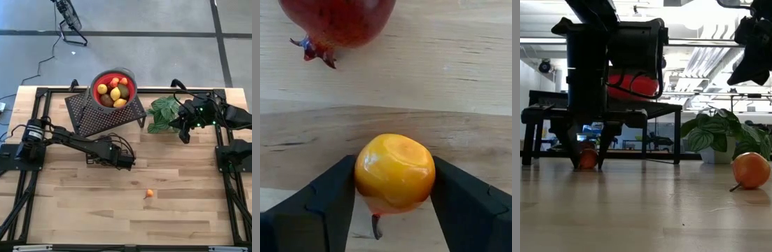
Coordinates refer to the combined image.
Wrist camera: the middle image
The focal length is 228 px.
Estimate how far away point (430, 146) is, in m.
0.105
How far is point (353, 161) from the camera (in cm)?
9.7
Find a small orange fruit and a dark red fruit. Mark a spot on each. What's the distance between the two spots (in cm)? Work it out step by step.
Small orange fruit: at (394, 172), depth ≈ 7.8 cm
Dark red fruit: at (336, 18), depth ≈ 7.2 cm
Offset in the image plane ≈ 5.4 cm
Depth offset = 7.8 - 7.2 = 0.6 cm
Distance = √(offset in the image plane² + depth offset²) = √(5.4² + 0.6²) = 5.4 cm
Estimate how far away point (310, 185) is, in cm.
7.3
